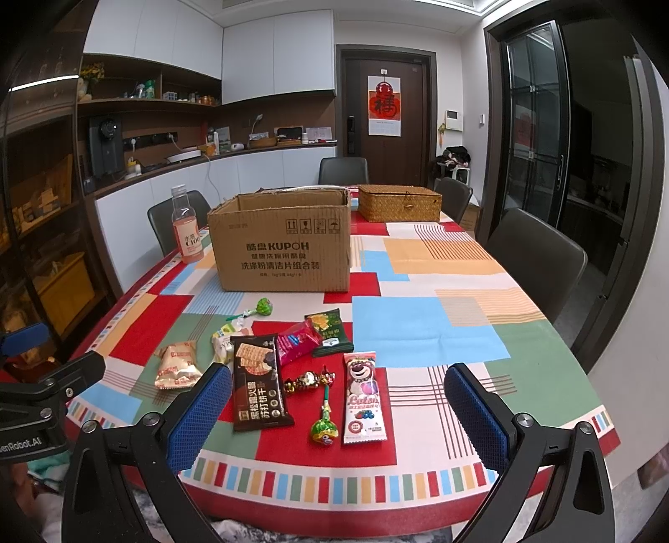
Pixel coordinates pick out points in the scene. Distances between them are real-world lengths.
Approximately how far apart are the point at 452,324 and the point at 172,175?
1570mm

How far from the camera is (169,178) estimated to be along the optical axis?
1.154 meters

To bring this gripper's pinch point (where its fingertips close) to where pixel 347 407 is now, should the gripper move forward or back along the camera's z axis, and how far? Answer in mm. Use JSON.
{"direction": "forward", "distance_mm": 115}

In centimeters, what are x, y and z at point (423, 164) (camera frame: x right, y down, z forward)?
(90.2, -130.6, 241.1)

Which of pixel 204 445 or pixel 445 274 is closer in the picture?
pixel 204 445

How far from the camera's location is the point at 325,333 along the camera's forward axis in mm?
343

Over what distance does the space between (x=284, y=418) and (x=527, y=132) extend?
2.073 metres

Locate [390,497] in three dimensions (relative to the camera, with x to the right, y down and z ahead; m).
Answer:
(0.045, 0.183, 0.166)

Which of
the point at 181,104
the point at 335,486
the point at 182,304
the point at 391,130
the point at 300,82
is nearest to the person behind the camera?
the point at 335,486

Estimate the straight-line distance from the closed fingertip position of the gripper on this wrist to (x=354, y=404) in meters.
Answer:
0.144

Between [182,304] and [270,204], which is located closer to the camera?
[182,304]

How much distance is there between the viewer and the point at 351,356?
1.020 ft

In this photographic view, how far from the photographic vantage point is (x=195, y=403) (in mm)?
74

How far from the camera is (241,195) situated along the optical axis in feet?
1.617

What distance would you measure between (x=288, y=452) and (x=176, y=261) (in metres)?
0.579

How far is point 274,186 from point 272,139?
1.504 feet

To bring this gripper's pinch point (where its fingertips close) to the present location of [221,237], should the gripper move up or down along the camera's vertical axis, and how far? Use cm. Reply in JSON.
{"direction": "up", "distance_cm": 12.1}

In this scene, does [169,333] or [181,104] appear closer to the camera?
[169,333]

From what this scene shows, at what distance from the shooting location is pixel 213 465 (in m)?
0.187

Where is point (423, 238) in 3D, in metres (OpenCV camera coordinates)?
(0.231, -0.135, 0.667)

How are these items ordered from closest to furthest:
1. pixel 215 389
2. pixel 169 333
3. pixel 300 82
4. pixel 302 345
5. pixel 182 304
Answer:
pixel 215 389
pixel 302 345
pixel 169 333
pixel 182 304
pixel 300 82

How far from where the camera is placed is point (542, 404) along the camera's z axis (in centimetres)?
22.1

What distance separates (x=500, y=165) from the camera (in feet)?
5.273

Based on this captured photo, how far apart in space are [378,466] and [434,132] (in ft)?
8.875

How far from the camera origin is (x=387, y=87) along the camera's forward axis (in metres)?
2.001

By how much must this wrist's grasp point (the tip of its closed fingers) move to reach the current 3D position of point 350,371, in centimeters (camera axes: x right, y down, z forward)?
(1.3, 5.9, 15.6)

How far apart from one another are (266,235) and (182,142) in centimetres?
217.5
